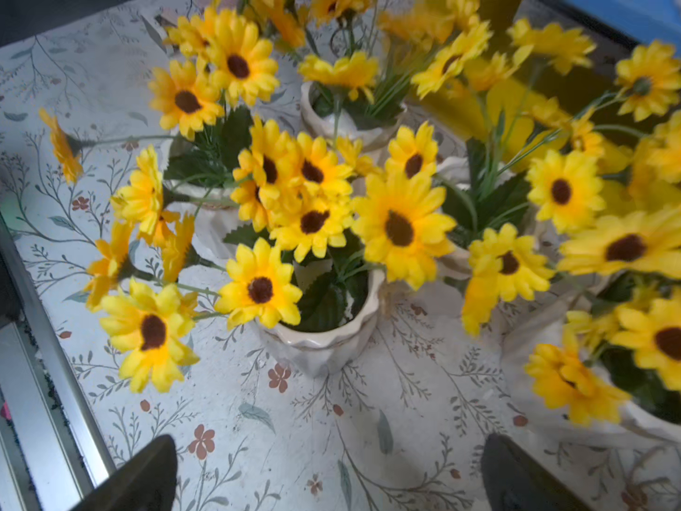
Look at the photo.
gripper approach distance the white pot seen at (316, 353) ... 7.7 cm.
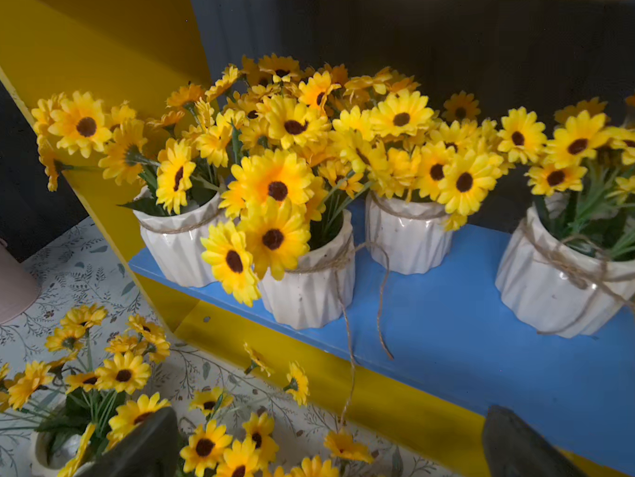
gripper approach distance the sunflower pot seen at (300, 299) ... 15.0 cm.
